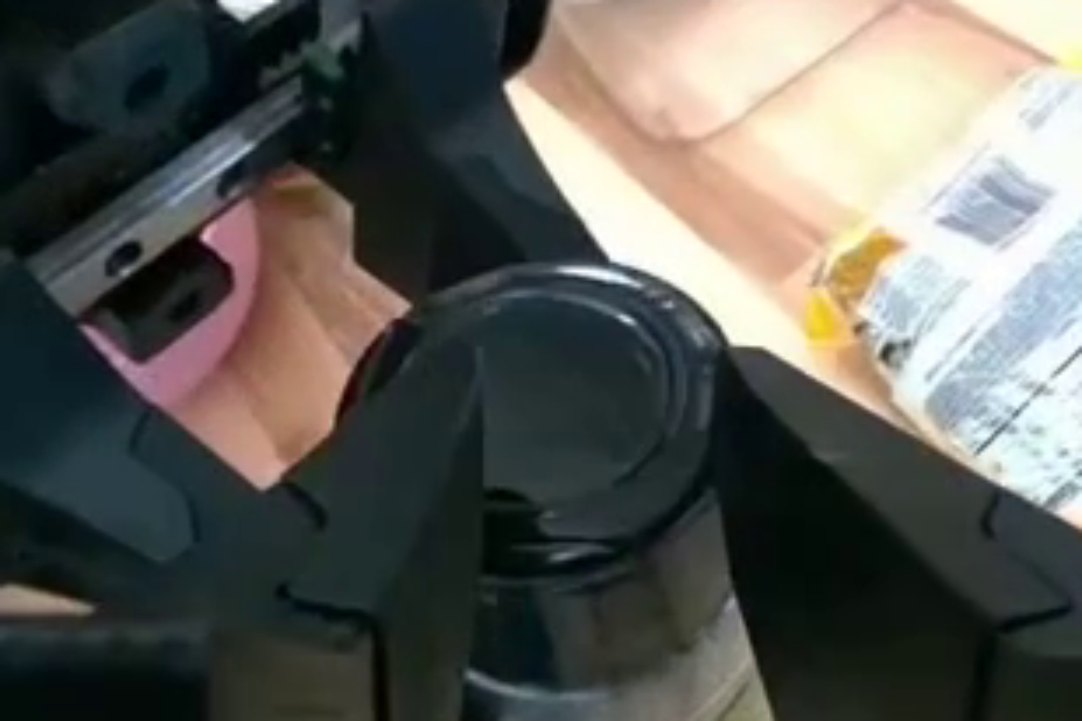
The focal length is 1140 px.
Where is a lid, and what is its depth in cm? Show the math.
Position in the image: (593, 348)
Edges: (499, 273), (664, 655)
Span in pixels = √((664 − 499)² + (655 − 273)²) = 416 px
Actual span ≈ 4.5 cm
Depth = focal length × actual span ÷ span in pixels = 1140 × 4.5 ÷ 416 = 12.3 cm
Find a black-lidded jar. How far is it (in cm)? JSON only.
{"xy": [618, 715], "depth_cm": 12.0}
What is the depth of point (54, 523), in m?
0.125
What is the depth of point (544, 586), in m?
0.105
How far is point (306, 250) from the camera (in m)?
0.491
